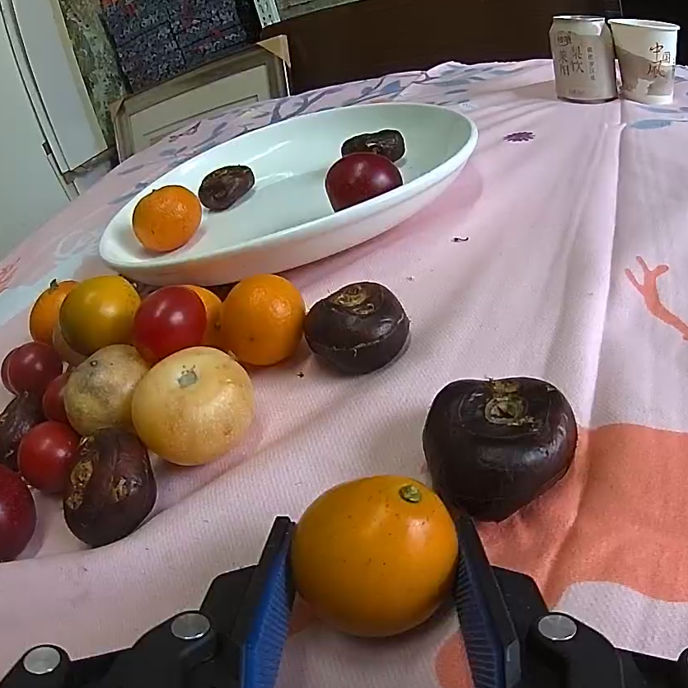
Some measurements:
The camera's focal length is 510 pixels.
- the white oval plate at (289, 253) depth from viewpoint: 22 centimetres
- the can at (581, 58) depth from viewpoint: 38 centimetres
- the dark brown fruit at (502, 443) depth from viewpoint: 13 centimetres
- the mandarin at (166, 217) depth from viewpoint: 29 centimetres
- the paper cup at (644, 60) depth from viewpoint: 35 centimetres
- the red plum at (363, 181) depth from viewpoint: 23 centimetres
